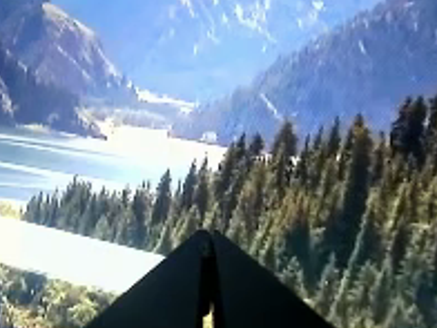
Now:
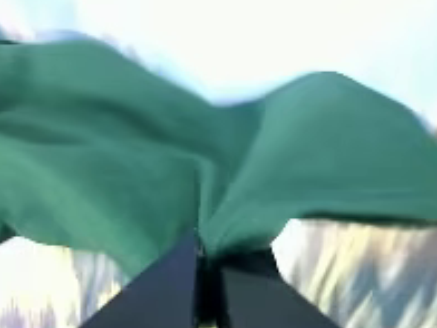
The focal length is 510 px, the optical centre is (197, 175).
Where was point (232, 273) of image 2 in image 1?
on the gripper
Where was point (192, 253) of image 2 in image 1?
on the gripper
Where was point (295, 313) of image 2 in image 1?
on the gripper
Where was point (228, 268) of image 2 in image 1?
on the gripper
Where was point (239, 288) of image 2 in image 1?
on the gripper
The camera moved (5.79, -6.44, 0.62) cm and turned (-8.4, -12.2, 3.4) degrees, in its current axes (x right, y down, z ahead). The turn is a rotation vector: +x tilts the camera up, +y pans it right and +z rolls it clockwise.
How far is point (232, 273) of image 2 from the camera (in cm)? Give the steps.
Match in image 1: it moves with the camera, so can't triangulate
Depth ≈ 13.2 cm
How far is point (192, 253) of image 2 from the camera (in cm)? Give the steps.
Match in image 1: it moves with the camera, so can't triangulate
Depth ≈ 14.5 cm
